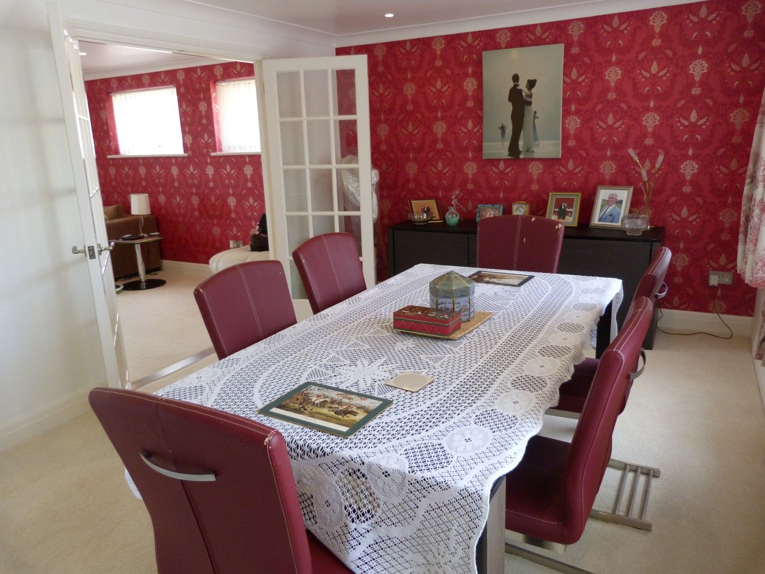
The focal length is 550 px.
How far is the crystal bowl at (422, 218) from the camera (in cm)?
443.0
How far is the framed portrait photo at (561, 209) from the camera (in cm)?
413.6
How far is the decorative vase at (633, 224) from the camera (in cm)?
375.6
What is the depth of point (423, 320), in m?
1.995
